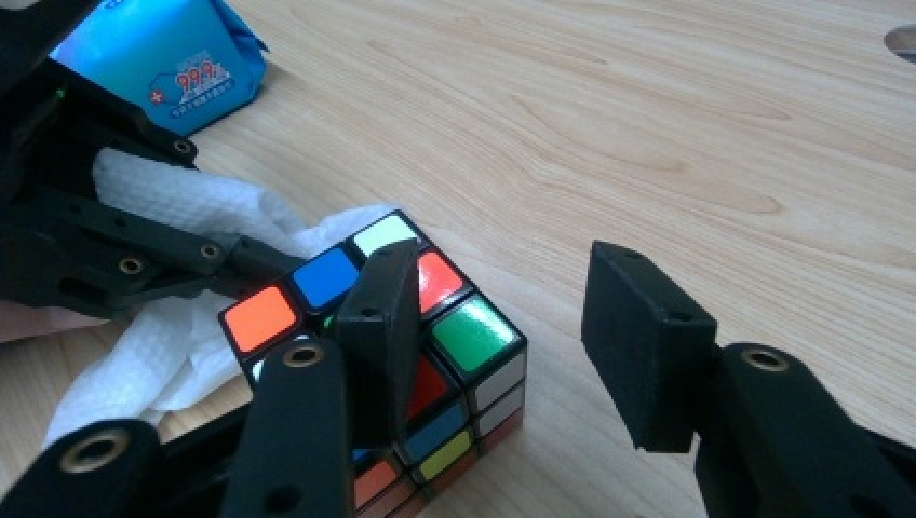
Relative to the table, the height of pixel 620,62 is 0.0 cm.
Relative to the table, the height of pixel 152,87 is 3.5 cm.
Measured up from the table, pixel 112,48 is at 5.7 cm.
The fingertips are 5.7 cm off the table.
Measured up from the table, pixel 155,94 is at 3.1 cm.
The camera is 15.0 cm above the table.
